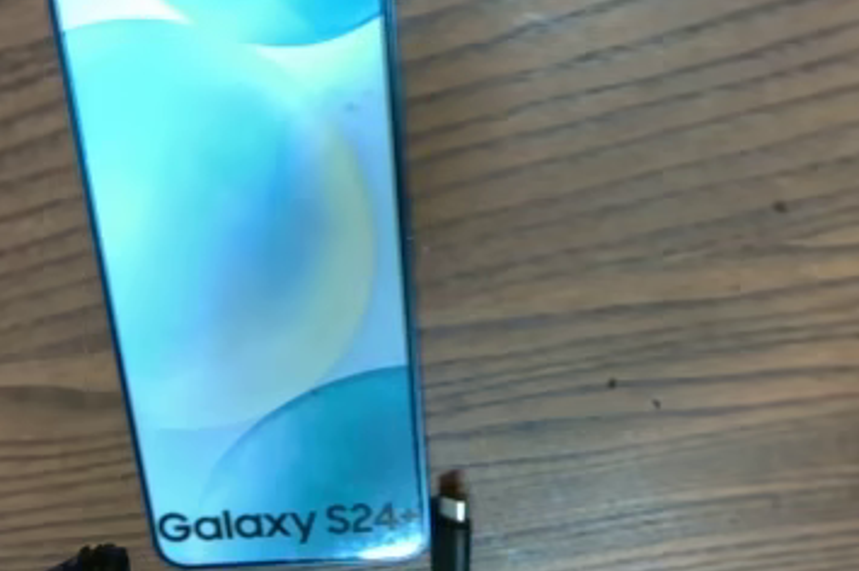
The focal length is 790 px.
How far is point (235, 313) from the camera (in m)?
0.194
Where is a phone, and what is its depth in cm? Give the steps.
Position in the image: (226, 35)
Opposite edges: (99, 262), (406, 241)
Size in pixels = √((406 − 99)² + (262 − 241)²) = 308 px
Physical size ≈ 7.4 cm
Depth = focal length × physical size / size in pixels = 790 × 7.4 / 308 = 19.0 cm
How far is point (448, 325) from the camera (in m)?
0.207
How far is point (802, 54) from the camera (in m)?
0.192
